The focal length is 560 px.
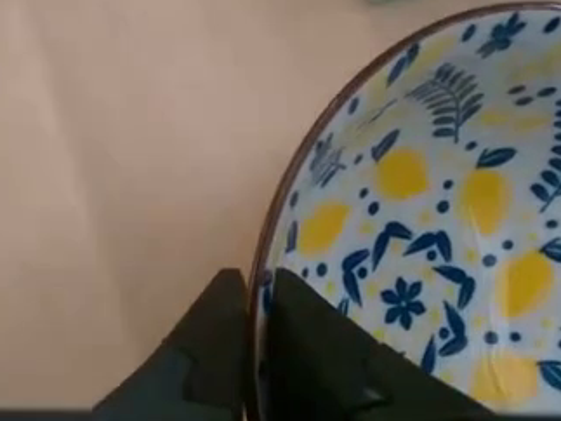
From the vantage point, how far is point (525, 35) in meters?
0.123

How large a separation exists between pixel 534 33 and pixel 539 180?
0.044 metres

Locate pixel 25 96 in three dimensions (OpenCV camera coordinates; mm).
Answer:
(-80, -36, 165)

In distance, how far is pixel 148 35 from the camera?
0.175 meters

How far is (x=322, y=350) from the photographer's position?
0.241 feet

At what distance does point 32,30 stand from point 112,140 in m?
0.043

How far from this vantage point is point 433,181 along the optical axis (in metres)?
0.145

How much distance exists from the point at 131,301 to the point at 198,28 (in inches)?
3.51

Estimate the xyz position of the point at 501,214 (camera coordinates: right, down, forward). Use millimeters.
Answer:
(57, 1, 155)

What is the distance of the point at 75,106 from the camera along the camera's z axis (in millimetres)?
168

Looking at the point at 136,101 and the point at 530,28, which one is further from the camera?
the point at 136,101

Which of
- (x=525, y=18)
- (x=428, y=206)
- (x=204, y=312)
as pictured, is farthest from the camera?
(x=428, y=206)

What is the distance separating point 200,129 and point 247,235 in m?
0.036

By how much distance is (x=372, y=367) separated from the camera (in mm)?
69

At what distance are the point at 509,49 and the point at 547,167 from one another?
0.133 feet

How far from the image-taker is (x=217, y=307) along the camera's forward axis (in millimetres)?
85

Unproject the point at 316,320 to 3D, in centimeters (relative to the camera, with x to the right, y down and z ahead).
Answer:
(0.5, 1.6, 8.3)

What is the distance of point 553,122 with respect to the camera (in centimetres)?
14.4

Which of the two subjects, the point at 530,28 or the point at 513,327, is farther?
the point at 513,327

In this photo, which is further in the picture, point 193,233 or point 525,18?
point 193,233

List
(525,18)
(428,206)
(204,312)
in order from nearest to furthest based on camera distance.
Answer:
(204,312) < (525,18) < (428,206)

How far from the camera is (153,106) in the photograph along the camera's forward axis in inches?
6.81

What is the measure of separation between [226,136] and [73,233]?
0.185 ft
